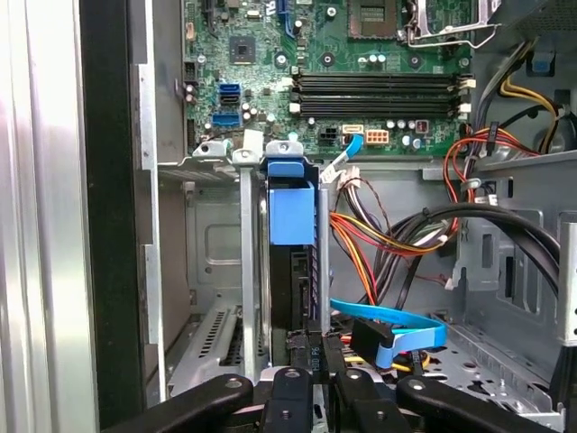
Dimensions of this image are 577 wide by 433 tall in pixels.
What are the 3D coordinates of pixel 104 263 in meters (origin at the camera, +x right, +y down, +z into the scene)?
(-0.076, 0.018, 0.146)

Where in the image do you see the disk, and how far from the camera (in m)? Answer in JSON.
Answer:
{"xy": [290, 212], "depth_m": 0.164}

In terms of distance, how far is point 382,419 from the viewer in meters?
0.087

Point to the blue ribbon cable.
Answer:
(399, 333)

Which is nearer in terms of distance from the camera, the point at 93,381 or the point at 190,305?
the point at 93,381

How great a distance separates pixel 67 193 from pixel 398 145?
25.2cm

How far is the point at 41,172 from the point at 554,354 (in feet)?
0.964

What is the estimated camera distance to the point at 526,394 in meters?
0.199

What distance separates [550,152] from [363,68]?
18.7 cm

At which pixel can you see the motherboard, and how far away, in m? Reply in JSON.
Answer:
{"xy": [352, 54], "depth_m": 0.299}

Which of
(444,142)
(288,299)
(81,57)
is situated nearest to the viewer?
(81,57)

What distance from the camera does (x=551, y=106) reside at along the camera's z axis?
0.852ft

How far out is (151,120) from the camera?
0.492ft

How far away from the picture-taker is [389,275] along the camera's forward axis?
0.266 m

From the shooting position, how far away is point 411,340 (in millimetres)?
139

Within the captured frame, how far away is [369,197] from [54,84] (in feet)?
0.797

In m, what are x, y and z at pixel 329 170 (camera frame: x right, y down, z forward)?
(0.029, -0.036, 0.255)

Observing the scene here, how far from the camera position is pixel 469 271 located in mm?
272

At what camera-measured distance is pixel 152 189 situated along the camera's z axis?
0.152 metres

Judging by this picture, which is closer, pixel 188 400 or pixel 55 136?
pixel 188 400
